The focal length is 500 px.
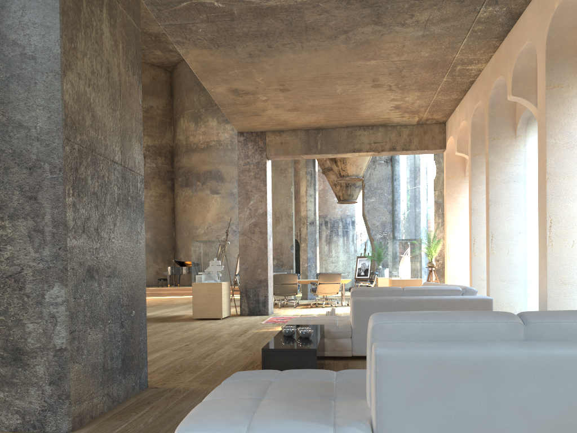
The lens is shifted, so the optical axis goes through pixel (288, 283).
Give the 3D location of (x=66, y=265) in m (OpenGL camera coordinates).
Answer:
(-1.23, 0.10, -2.74)

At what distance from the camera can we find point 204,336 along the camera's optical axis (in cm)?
697

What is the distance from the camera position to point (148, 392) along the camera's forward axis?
3.70 meters

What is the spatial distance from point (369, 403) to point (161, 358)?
12.3 feet

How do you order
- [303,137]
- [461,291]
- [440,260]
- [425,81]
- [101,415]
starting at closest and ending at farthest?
[101,415], [461,291], [425,81], [303,137], [440,260]

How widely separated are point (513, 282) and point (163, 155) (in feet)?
71.6

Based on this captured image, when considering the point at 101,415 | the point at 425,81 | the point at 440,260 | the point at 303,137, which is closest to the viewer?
the point at 101,415

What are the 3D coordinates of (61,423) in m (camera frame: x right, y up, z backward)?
(-1.26, -0.78, -2.76)

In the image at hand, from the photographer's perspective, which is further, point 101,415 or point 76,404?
point 101,415

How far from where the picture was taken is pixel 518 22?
5905 millimetres

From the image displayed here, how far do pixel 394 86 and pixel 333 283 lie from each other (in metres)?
5.56

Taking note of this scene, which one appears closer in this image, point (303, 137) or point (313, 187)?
point (303, 137)

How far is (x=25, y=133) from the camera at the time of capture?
275 cm

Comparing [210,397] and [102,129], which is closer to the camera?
[210,397]

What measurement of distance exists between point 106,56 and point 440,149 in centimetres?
806

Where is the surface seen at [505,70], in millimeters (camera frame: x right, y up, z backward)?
(2792, 2747, -6382)

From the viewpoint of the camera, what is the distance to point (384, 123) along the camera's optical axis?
9.93 m

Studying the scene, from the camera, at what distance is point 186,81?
2449 cm

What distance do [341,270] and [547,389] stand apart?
22140 millimetres

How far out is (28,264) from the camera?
2.76 m

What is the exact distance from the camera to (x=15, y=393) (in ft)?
9.13

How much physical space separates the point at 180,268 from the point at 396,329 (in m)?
21.8

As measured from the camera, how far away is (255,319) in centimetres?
946
